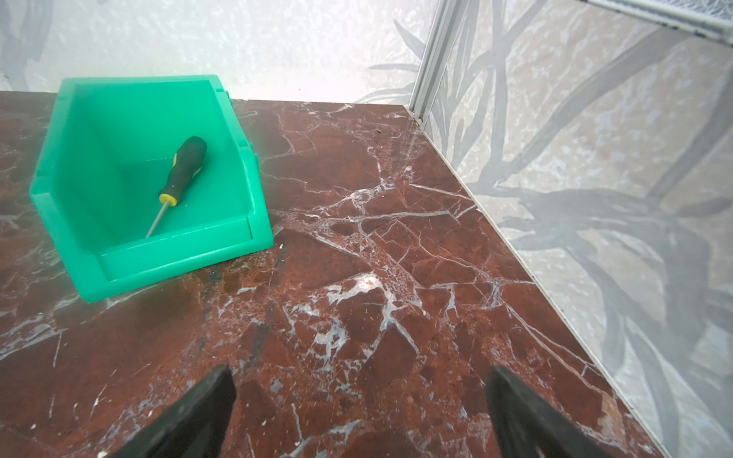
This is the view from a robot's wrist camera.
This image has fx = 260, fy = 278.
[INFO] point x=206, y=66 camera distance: 39.3 cm
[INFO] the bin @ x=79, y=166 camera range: 18.3 cm
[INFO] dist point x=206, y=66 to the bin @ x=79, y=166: 28.6 cm
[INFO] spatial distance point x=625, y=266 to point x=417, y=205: 20.7 cm
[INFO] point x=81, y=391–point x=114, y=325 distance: 3.8 cm
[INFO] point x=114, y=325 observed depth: 18.1 cm
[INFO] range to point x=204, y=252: 18.8 cm
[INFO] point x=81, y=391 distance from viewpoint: 15.6 cm
